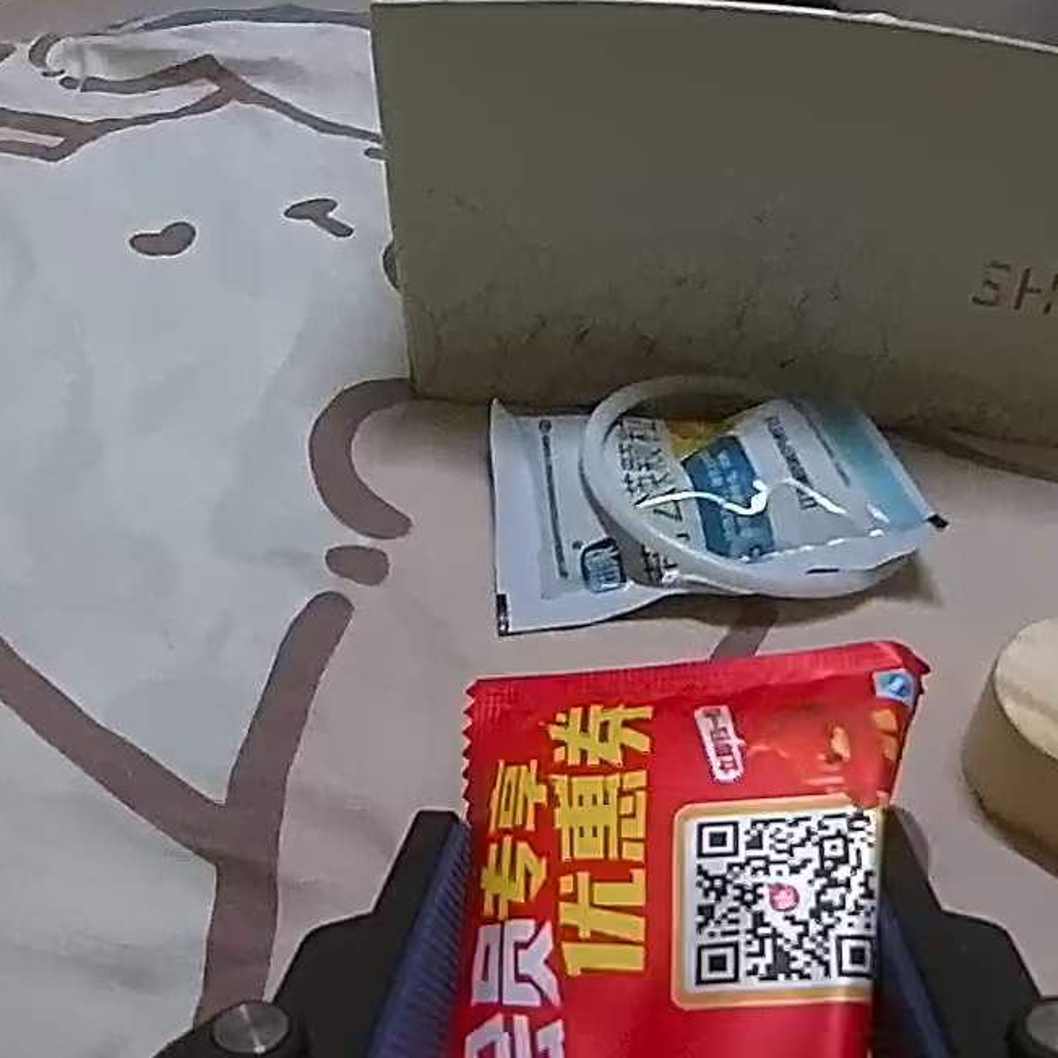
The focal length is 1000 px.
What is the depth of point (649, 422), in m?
0.247
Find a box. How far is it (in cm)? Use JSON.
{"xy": [940, 218], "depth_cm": 22.1}
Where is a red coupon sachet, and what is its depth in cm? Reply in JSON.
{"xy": [677, 833], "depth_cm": 10.7}
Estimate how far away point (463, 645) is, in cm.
20.0
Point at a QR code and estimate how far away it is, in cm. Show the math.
Pixel: (778, 883)
Opposite edges: (680, 902), (875, 902)
Apparent size = 875 - 680 = 195 px
Actual size ≈ 2.0 cm
Depth = focal length × actual size / apparent size = 1000 × 2.0 / 195 = 10.3 cm
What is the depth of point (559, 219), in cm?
22.9
